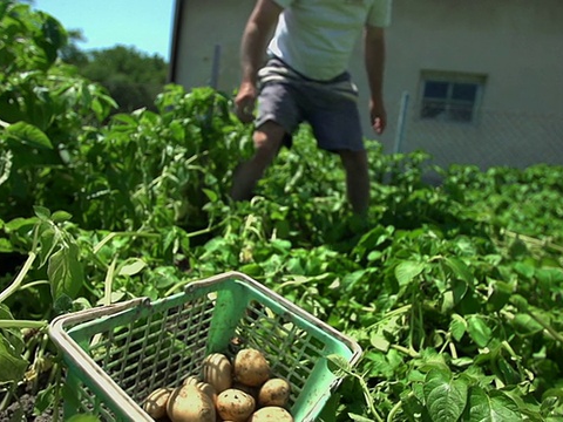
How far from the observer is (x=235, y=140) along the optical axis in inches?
85.9

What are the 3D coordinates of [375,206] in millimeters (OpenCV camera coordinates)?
(517, -22, 2697)

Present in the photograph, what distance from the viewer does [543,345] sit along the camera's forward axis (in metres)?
1.36

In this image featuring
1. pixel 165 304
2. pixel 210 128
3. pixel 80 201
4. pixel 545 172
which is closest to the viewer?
pixel 165 304

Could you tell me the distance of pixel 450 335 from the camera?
4.15 ft

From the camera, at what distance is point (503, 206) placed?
412cm

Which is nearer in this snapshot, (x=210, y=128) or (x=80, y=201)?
(x=80, y=201)

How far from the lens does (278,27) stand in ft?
8.27

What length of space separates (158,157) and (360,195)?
1.05 meters

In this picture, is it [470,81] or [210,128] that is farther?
[470,81]

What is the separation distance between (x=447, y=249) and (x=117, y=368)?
0.95m

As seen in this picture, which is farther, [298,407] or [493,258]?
[493,258]

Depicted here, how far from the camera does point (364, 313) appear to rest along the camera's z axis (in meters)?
1.39

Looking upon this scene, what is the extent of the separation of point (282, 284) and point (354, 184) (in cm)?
127

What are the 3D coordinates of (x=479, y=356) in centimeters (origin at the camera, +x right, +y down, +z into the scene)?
(47, 35, 117)

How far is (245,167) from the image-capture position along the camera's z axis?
2251mm

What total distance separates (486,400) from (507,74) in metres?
8.35

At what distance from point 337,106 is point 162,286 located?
1597mm

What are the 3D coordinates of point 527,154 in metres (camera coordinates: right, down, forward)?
(3.98, -0.92, 7.96)

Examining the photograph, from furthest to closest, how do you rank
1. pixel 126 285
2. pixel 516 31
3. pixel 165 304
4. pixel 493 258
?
pixel 516 31 → pixel 493 258 → pixel 126 285 → pixel 165 304

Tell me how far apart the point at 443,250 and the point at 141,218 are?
1.07 m

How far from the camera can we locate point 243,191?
2239mm

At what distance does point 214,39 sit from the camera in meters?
8.75
